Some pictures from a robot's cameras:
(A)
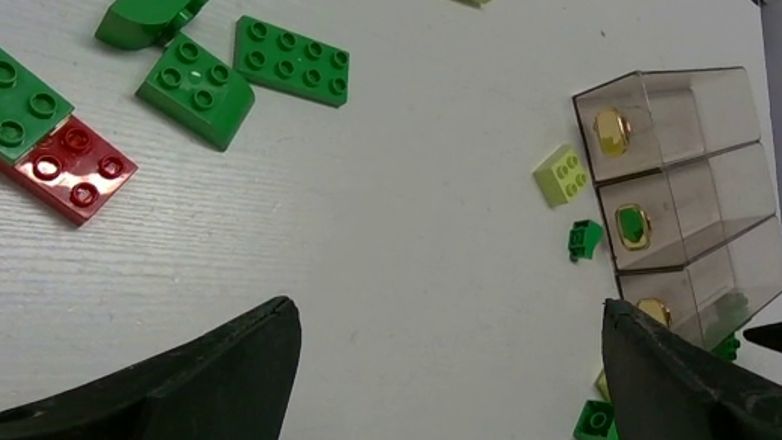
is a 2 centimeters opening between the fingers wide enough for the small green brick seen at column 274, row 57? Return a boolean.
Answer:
False
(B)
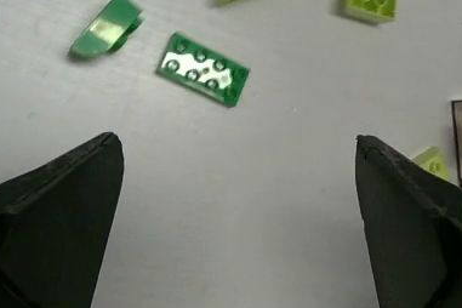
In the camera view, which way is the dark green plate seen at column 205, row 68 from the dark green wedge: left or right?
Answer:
Right
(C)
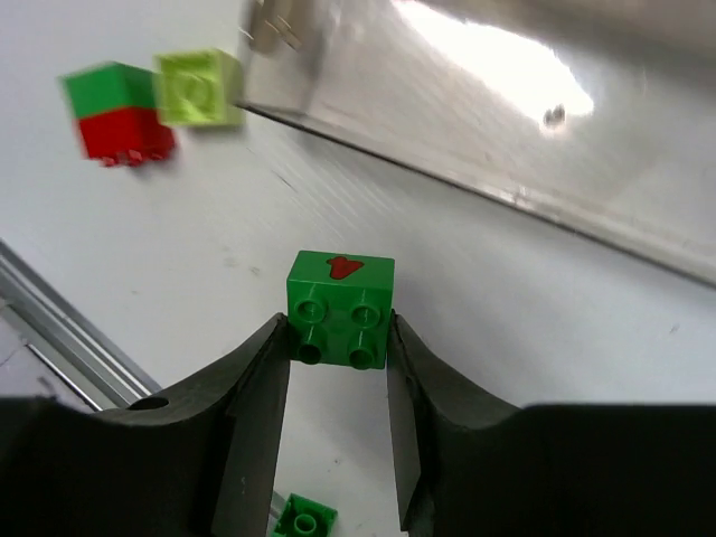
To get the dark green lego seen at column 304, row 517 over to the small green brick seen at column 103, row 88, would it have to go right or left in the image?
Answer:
Left
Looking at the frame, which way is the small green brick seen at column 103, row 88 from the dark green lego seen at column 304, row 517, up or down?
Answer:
Up
